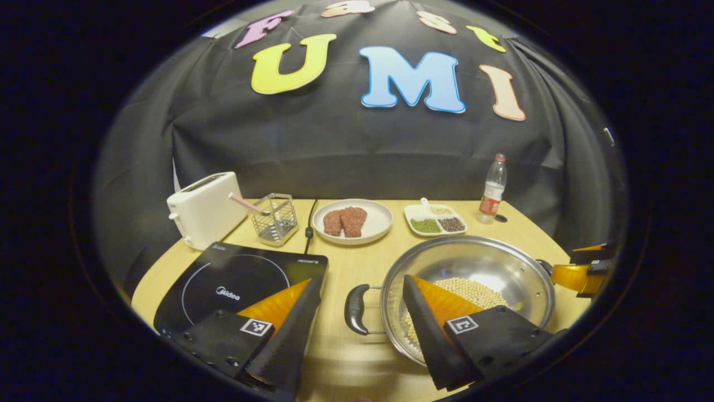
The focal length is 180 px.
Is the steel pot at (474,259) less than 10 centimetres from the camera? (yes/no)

no

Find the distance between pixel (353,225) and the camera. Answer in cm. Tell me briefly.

The camera sees pixel (353,225) at a depth of 45.3 centimetres.

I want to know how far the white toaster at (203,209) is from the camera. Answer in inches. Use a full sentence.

Relative to the camera, the white toaster at (203,209) sits at a depth of 13.2 inches.

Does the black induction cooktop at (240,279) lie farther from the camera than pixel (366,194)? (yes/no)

no

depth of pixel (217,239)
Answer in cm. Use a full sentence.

From the viewpoint of this photo, pixel (217,239) is 38.0 centimetres away.

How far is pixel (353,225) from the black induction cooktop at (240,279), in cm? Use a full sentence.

The actual distance between pixel (353,225) and the black induction cooktop at (240,279) is close to 30.4 centimetres.

